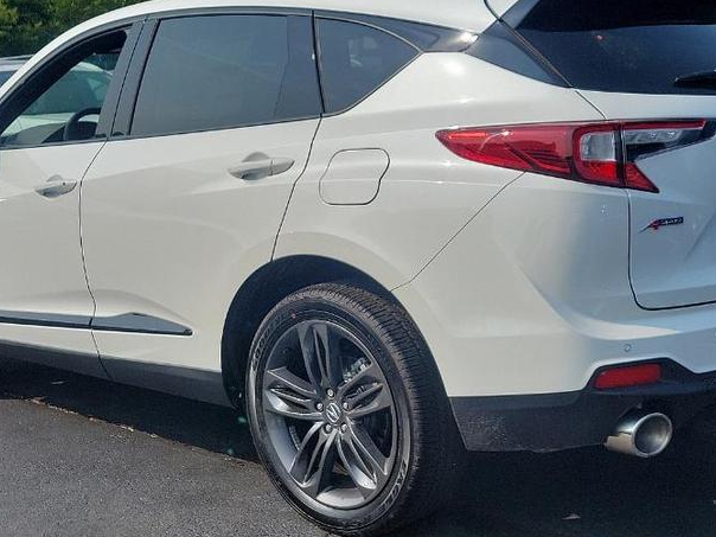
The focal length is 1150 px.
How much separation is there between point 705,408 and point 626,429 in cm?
26

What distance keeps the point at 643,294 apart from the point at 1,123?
9.70ft

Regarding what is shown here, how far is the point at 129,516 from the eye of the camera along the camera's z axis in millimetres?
3901

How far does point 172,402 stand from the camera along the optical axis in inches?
208

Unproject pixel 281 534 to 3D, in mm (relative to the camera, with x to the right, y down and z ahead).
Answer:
(-245, 852, 3701)

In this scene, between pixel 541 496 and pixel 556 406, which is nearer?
pixel 556 406

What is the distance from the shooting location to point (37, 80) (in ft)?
15.9

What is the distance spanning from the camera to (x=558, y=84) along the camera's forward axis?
3188 mm

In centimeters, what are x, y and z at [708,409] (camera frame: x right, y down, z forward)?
(98, 40, 324)

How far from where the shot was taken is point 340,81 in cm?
362

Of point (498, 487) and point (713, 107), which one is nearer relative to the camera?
point (713, 107)

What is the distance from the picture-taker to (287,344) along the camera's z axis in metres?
3.69

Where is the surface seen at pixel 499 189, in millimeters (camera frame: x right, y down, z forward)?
(386, -216, 3135)

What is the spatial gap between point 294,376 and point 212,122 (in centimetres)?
94

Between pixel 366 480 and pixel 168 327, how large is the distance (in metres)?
0.96

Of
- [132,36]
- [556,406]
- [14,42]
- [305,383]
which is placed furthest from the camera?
[14,42]

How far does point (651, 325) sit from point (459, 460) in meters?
0.70

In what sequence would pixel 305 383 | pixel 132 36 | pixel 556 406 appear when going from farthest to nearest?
pixel 132 36 → pixel 305 383 → pixel 556 406

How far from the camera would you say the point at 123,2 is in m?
74.8

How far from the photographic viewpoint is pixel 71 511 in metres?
3.97

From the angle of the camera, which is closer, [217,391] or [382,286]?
[382,286]

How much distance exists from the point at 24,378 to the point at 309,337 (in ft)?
8.86

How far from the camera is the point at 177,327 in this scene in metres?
4.04
